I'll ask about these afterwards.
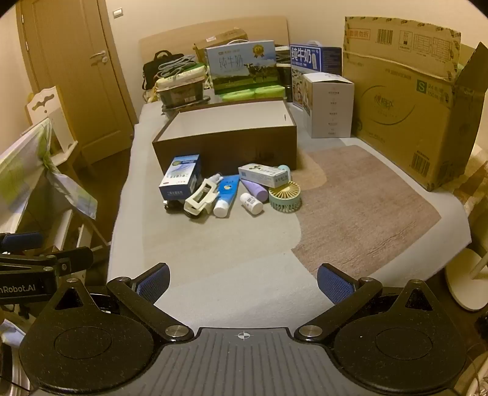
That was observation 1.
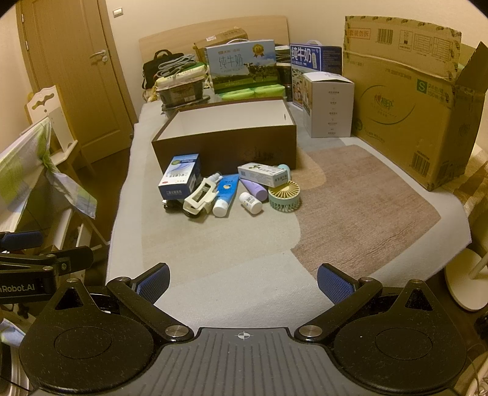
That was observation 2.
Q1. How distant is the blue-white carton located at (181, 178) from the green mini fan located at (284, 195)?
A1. ~0.209 meters

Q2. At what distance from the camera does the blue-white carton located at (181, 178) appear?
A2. Roughly 0.448 meters from the viewpoint.

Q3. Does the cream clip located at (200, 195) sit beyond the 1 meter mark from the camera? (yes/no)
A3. no

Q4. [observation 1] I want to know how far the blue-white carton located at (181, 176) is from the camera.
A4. It's about 0.454 meters away.

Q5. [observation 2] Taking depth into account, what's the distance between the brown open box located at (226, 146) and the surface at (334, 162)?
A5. Looks like 0.280 meters.

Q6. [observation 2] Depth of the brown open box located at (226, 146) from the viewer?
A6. Around 0.507 meters.

